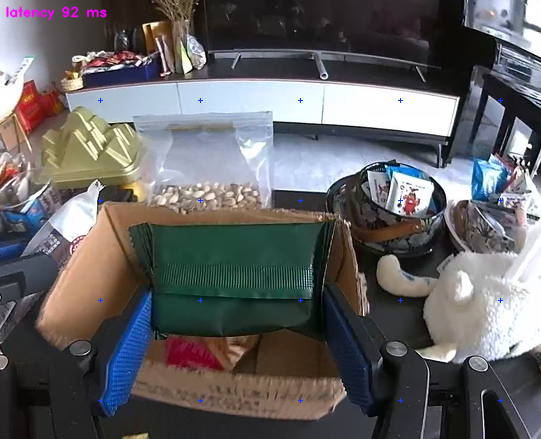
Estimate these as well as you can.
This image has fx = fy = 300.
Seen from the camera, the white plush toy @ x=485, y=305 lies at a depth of 0.26 m.
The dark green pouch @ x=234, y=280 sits 0.11 m from the camera.
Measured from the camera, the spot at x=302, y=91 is 1.20 m away.
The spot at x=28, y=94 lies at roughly 1.69 m from the camera.
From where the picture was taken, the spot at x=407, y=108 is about 1.21 m away.
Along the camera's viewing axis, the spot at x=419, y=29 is 1.21 m out.
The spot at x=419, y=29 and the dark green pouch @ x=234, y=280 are 1.68 m apart.
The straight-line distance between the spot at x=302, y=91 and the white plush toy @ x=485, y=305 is 1.14 m.
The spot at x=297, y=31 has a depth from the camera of 1.29 m.
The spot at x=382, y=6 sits 1.15 m from the camera.
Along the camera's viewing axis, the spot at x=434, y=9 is 1.11 m out.
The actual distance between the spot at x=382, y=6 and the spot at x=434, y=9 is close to 0.30 m.
